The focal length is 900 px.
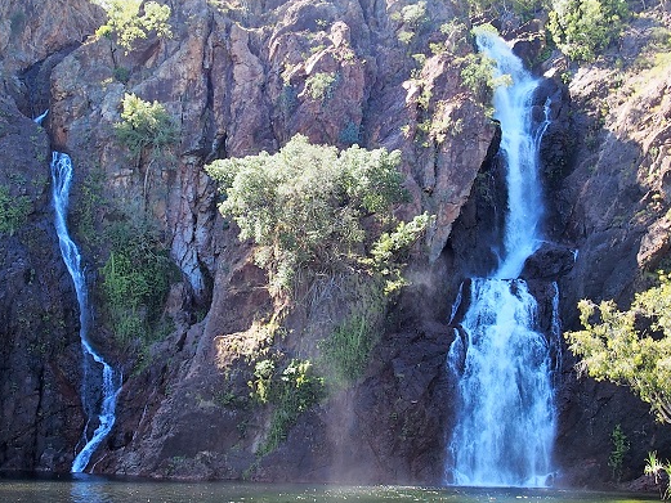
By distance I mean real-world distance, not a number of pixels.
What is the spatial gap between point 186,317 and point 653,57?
3180 centimetres

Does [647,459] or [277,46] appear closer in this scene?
[647,459]

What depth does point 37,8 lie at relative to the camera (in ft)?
199

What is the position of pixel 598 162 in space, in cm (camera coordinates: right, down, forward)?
(1435, -486, 4938)

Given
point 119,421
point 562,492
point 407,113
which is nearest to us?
point 562,492

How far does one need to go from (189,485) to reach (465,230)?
70.0 feet

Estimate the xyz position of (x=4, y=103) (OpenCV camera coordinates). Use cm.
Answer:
(-2017, -903, 5480)

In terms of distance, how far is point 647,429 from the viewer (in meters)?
39.0

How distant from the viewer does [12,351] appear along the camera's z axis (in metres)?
43.5

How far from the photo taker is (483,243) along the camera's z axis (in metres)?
48.6

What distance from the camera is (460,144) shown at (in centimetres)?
4829

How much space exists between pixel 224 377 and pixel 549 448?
14779 mm

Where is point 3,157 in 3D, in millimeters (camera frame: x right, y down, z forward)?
(-18990, -5375, 51441)

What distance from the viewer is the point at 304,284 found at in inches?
1694

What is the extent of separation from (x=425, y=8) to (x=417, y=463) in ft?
105

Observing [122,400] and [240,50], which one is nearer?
[122,400]

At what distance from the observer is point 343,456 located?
4012cm

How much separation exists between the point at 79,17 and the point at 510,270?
3589 cm

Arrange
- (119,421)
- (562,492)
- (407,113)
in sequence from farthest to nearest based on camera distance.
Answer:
(407,113) > (119,421) > (562,492)

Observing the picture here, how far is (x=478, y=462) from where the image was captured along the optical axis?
3998 cm

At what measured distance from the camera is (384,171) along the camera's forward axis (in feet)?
142

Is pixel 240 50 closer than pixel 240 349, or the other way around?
pixel 240 349

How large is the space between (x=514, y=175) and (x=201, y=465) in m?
24.1
